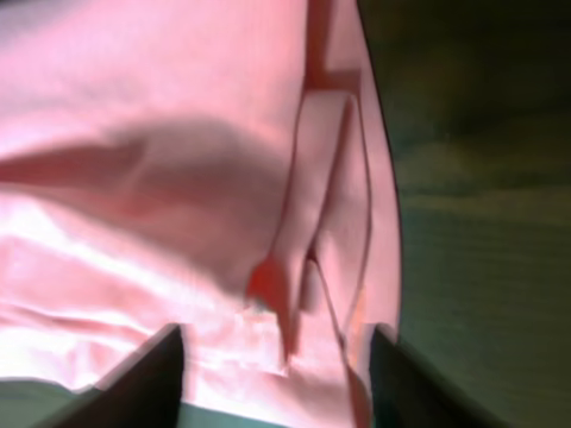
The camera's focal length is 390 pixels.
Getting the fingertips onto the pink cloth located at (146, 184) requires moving five centimetres left, two centimetres up and seven centimetres forward.
